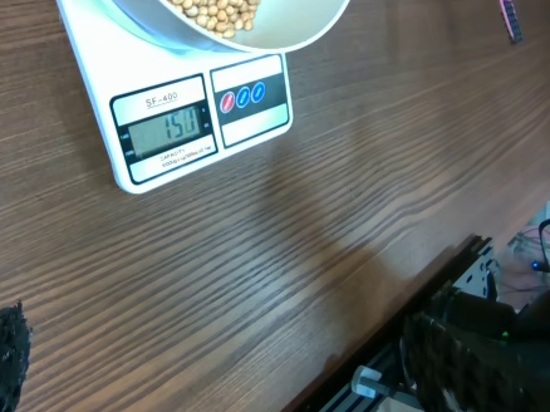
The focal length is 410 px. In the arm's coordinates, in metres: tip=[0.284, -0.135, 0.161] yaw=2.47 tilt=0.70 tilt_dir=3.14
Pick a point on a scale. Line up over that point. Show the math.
Scale: at (191, 104)
Going straight down, the gripper lands at: (60, 231)
Error right in the picture ~ 0.078 m
Error up in the picture ~ 0.080 m
Picture right, in the arm's axes = (cos(yaw), sin(yaw)) = (cos(2.47), sin(2.47)) = (-0.783, 0.622)
Picture up, in the arm's axes = (-sin(yaw), cos(yaw)) = (-0.622, -0.783)
Move = error right * picture right + error up * picture up = 0.078 * (-0.783, 0.622) + 0.080 * (-0.622, -0.783) = (-0.111, -0.014) m
New position = tip + move = (0.284, -0.135) + (-0.111, -0.014) = (0.173, -0.149) m
Length of the move = sqrt((-0.111)**2 + (-0.014)**2) = 0.112 m
Lined up before the move (within 0.02 m)? 0.112 >= 0.02, so no
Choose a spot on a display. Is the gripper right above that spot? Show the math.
Display: at (173, 128)
Going straight down, the gripper lands at: (60, 231)
Error right in the picture ~ 0.066 m
Error up in the picture ~ 0.064 m
Picture right, in the arm's axes = (cos(yaw), sin(yaw)) = (cos(2.47), sin(2.47)) = (-0.783, 0.622)
Picture up, in the arm's axes = (-sin(yaw), cos(yaw)) = (-0.622, -0.783)
Move = error right * picture right + error up * picture up = 0.066 * (-0.783, 0.622) + 0.064 * (-0.622, -0.783) = (-0.091, -0.009) m
New position = tip + move = (0.284, -0.135) + (-0.091, -0.009) = (0.193, -0.144) m
Length of the move = sqrt((-0.091)**2 + (-0.009)**2) = 0.091 m
Lined up (within 0.02 m)? 0.091 >= 0.02, so no
